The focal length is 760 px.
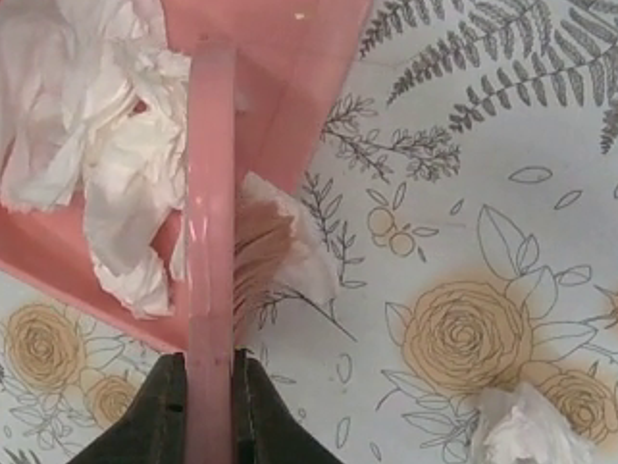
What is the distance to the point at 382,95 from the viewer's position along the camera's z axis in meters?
0.26

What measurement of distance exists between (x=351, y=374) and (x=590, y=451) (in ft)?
0.27

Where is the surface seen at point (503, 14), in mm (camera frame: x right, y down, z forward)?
(59, -66, 244)

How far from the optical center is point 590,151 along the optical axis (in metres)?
0.24

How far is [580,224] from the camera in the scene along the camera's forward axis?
24.6 cm

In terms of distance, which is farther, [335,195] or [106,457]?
[335,195]

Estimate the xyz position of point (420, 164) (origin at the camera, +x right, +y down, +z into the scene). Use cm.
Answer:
(3.6, -2.2, 25.7)

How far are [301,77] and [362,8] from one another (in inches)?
1.14

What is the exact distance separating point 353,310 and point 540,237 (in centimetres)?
6.6

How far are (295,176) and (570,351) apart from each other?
105mm

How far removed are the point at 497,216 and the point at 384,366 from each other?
65mm

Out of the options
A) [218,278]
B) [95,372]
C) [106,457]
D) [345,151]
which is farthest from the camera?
[95,372]

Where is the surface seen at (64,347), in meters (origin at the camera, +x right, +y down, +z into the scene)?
(-0.102, 0.048, 0.306)

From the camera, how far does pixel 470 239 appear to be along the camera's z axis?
256mm

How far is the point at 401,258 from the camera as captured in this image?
263mm

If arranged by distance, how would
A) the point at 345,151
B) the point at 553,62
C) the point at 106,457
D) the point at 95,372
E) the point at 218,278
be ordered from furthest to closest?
the point at 95,372, the point at 345,151, the point at 553,62, the point at 218,278, the point at 106,457

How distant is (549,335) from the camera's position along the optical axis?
9.97 inches

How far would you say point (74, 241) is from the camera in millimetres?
281

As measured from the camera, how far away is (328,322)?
10.73 inches

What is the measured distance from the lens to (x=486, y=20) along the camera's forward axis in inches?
9.66

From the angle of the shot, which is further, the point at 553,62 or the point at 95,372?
the point at 95,372

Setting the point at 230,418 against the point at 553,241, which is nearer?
the point at 230,418

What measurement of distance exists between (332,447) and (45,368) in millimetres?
126
